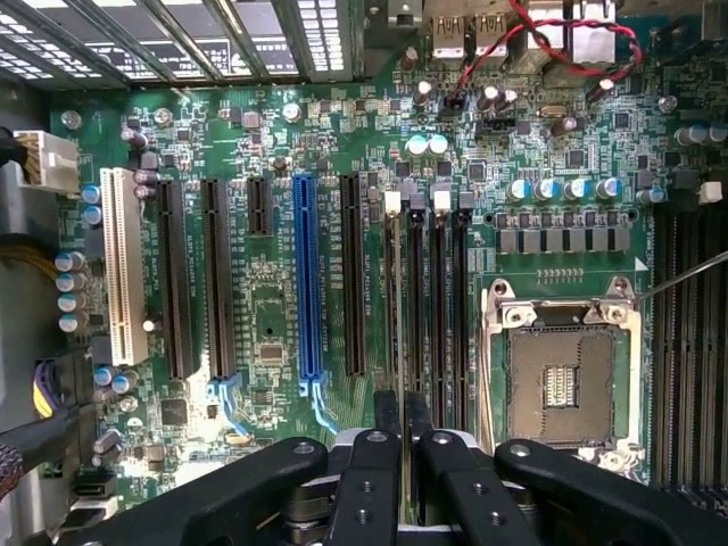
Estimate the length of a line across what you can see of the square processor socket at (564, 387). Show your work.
Real size: about 4.8 cm
Opposite edges: (510, 386), (611, 388)
Size in pixels = sqrt((611 - 510)^2 + (388 - 386)^2) = 101 px
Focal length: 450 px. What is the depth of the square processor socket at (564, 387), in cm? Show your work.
Depth = focal length * real size / size in pixels = 450 * 4.8 / 101 = 21.4 cm
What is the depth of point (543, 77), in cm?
19.8
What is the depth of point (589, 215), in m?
0.203
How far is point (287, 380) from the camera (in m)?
0.208
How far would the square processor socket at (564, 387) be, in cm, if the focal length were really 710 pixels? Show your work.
Depth = focal length * real size / size in pixels = 710 * 4.8 / 101 = 33.7 cm
